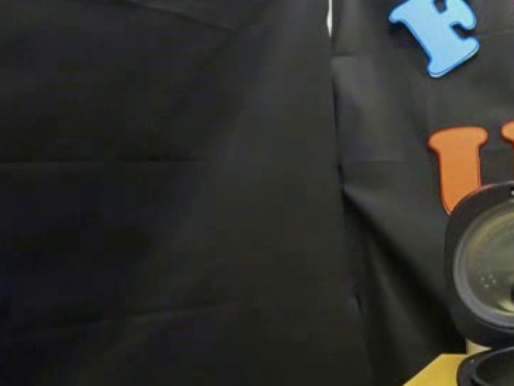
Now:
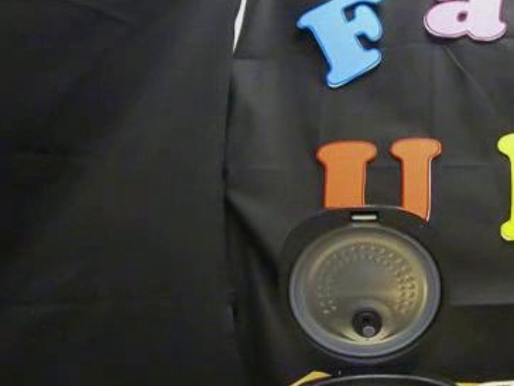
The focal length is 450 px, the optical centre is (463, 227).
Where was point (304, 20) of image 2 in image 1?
[395, 14]
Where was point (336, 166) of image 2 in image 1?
[449, 152]
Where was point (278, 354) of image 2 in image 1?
[402, 342]
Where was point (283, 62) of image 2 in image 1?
[379, 57]
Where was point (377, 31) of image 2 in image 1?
[471, 20]
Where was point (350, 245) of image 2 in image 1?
[509, 219]
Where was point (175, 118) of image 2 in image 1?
[284, 117]
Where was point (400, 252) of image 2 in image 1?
out of view
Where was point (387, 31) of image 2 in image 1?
[480, 20]
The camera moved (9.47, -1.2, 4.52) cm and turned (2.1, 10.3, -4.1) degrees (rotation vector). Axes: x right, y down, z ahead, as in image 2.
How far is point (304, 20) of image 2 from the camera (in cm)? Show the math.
Match in image 1: (395, 14)
Lens distortion: too large to triangulate
Depth by eye ≈ 110.3 cm
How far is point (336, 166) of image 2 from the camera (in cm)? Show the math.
Match in image 1: (449, 152)
Lens distortion: too large to triangulate
Depth by eye ≈ 108.6 cm
